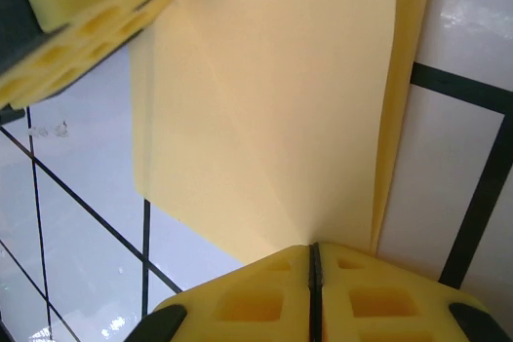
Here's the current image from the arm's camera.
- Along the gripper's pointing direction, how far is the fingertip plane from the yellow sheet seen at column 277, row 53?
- 1.7 cm
